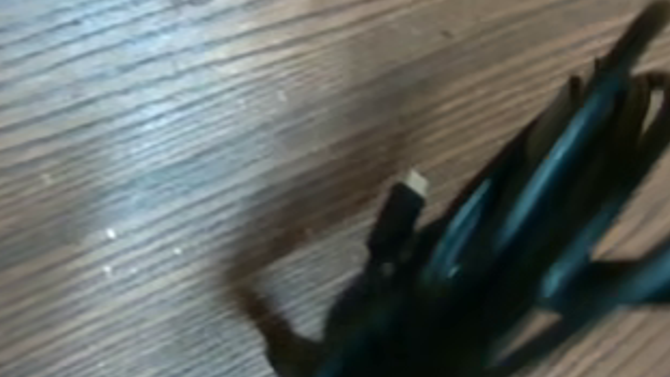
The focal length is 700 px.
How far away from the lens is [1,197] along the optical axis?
18.8 cm

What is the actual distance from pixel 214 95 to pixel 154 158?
0.084ft

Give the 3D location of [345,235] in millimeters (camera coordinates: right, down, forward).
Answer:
(4, 15, 227)

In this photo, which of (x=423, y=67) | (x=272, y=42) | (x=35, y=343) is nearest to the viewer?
(x=35, y=343)

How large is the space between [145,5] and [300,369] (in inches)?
4.74

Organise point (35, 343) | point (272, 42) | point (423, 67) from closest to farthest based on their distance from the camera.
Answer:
point (35, 343) → point (272, 42) → point (423, 67)

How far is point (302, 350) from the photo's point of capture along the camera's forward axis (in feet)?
0.73

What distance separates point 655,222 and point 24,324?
0.763 feet

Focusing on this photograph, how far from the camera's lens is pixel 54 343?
19.5 cm

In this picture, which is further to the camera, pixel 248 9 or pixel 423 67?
pixel 423 67

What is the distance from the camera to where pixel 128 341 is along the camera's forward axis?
0.20 metres

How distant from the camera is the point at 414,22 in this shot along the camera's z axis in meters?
0.23

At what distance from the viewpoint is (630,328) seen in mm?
276

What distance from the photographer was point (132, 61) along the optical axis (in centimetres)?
19.9

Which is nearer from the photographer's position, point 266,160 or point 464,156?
point 266,160

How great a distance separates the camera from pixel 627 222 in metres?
0.27

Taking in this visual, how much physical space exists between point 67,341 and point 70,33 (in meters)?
0.09

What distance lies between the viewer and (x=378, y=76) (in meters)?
0.23

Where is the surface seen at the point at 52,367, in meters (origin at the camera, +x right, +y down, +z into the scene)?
(-0.079, 0.050, 0.195)

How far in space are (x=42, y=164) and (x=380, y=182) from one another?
0.10m

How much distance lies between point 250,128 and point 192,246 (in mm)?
40

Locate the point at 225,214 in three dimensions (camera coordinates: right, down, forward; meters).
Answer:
(-0.033, 0.008, 0.212)
